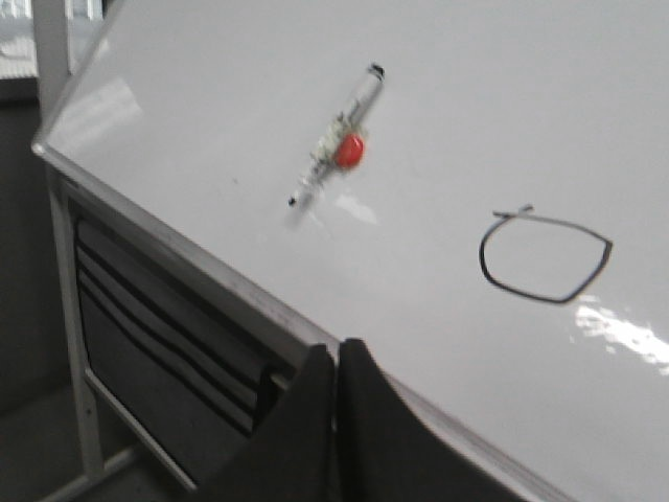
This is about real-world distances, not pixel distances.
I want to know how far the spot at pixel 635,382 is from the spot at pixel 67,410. 52.0 inches
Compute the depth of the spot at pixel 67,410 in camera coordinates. 49.9 inches
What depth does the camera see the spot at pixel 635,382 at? 11.9 inches
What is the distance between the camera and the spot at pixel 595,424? 12.1 inches
